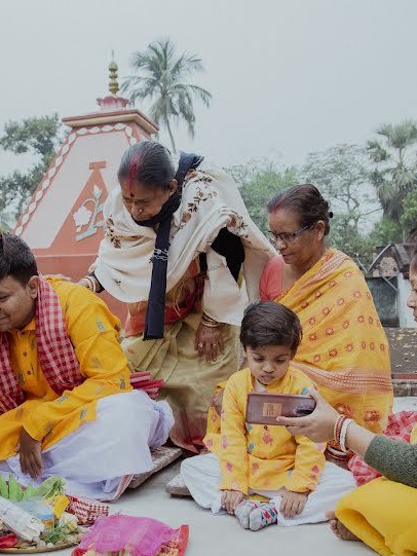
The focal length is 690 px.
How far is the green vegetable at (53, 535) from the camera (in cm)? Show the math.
Edge pixels: (42, 534), (68, 538)
Real size ≈ 10.3 cm
Apparent size = sqrt((68 - 42)^2 + (538 - 534)^2) = 26 px
Depth = focal length * real size / apparent size = 690 * 10.3 / 26 = 273.3 cm
